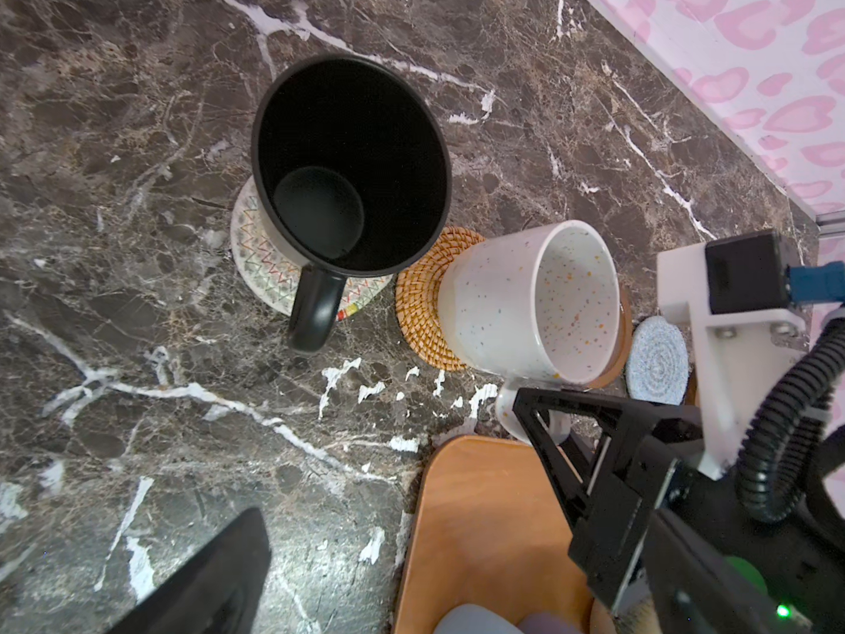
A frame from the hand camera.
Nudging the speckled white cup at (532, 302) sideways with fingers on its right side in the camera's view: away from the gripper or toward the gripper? toward the gripper
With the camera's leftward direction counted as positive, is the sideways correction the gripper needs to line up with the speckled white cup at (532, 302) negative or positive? negative
